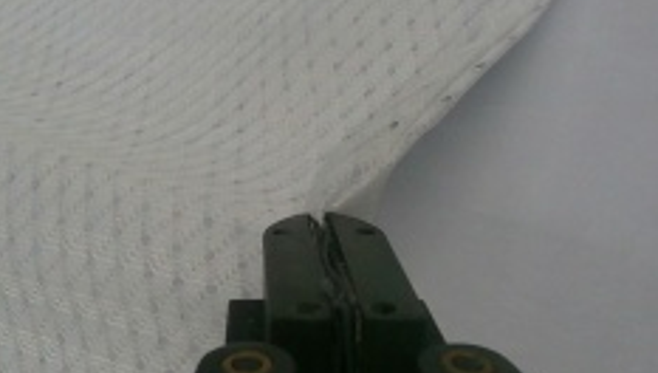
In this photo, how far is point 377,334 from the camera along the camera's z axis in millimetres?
76

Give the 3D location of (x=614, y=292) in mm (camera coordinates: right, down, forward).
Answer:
(58, 22, 131)

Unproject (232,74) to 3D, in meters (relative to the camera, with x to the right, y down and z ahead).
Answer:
(-0.026, -0.029, 0.164)

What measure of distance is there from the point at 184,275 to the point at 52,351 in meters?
0.037

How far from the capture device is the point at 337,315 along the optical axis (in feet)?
0.265

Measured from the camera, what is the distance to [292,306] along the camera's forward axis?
79 millimetres

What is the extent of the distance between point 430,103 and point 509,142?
24 millimetres

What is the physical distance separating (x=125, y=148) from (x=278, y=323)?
0.096m

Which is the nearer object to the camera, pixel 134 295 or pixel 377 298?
pixel 377 298

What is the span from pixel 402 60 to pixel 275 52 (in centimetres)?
3.5

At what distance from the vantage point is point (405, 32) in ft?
0.502

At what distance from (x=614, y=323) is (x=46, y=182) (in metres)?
0.134

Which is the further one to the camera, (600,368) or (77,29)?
(77,29)

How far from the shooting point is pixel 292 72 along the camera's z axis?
0.520 ft

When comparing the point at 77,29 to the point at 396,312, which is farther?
the point at 77,29

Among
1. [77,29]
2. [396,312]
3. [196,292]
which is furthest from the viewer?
[77,29]

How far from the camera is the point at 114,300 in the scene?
0.429ft

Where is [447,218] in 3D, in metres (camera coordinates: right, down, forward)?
(0.026, 0.008, 0.141)

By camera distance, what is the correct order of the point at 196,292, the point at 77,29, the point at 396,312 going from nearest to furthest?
the point at 396,312 < the point at 196,292 < the point at 77,29

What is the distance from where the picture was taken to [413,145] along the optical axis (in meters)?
0.140

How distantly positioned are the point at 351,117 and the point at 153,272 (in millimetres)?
56

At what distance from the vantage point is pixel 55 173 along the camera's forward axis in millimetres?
152

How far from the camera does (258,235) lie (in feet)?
0.417
